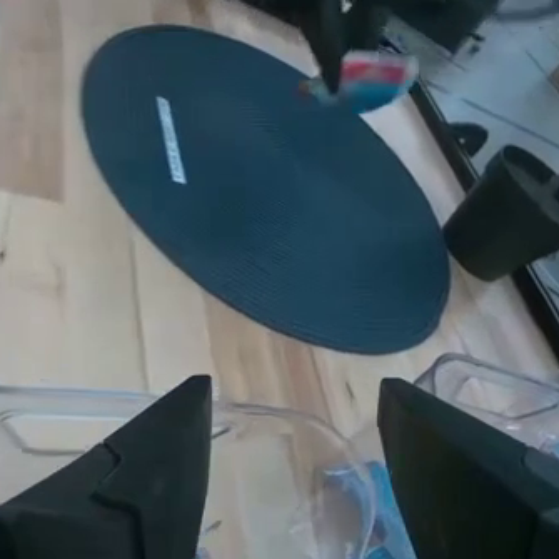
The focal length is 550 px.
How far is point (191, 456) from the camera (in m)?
0.082
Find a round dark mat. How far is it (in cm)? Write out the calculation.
Location: (262, 184)
Edges: (90, 59), (437, 319)
Size in pixels = √((437 - 90)² + (319 - 59)²) = 434 px
Real size ≈ 35.9 cm
Distance = focal length × real size / size in pixels = 550 × 35.9 / 434 = 45.5 cm
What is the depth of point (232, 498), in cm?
28.2
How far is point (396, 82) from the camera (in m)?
0.346
